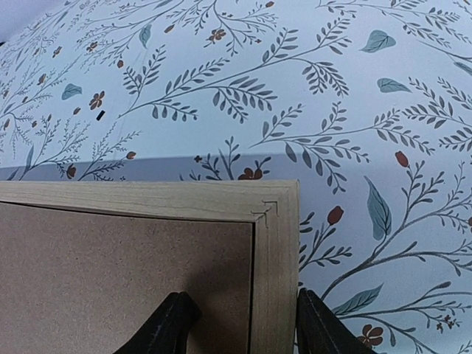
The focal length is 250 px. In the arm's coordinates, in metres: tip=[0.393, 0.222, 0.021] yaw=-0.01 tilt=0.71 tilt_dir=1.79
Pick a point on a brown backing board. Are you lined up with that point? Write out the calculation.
Brown backing board: at (84, 276)
Where the gripper would land if it went straight down: (243, 301)
Error right in the image ≈ -0.087 m
Error up in the image ≈ 0.003 m
Image right, in the arm's axes = (cos(yaw), sin(yaw)) = (cos(-0.01), sin(-0.01)) = (1.000, -0.010)
Image up, in the arm's axes = (-sin(yaw), cos(yaw)) = (0.010, 1.000)
Move = error right × image right + error up × image up = -0.087 × (1.000, -0.010) + 0.003 × (0.010, 1.000) = (-0.087, 0.004) m
Target = tip + move = (0.393, 0.222) + (-0.087, 0.004) = (0.306, 0.226) m
Length of the move = √((-0.087)² + 0.004²) = 0.087 m
Lined up (within 0.02 m)? 0.087 ≥ 0.02, so no
